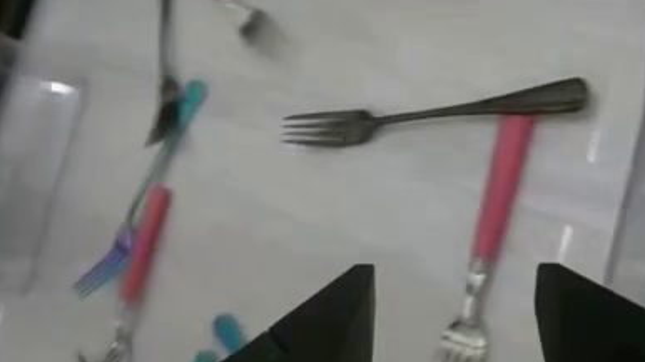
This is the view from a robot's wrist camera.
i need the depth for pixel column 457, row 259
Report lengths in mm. ~316 millimetres.
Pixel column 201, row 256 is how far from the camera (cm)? ~44.1 centimetres.
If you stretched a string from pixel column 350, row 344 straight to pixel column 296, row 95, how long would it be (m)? ~0.349 metres.
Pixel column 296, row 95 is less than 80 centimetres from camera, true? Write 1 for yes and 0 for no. 1
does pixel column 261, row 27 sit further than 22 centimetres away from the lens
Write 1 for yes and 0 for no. 1
